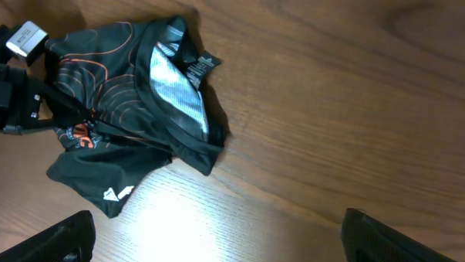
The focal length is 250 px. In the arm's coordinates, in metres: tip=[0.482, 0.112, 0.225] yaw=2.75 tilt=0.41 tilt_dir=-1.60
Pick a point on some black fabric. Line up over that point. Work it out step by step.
Black fabric: pixel (124, 144)
Where the gripper would land: (243, 156)
Gap right in the picture: about -0.152 m
Gap up in the picture: about 0.015 m
Picture right, in the arm's axes = (cos(yaw), sin(yaw)) = (cos(2.75), sin(2.75)) = (-0.924, 0.382)
Picture up, in the arm's axes = (-sin(yaw), cos(yaw)) = (-0.382, -0.924)
Move = gap right * picture right + gap up * picture up = -0.152 * (-0.924, 0.382) + 0.015 * (-0.382, -0.924) = (0.135, -0.072) m
Target = tip + move = (0.482, 0.112) + (0.135, -0.072) = (0.617, 0.040) m
Length of the move = sqrt(0.135^2 + (-0.072)^2) = 0.153 m
Lined up before the move (within 0.02 m)? 0.153 >= 0.02, so no
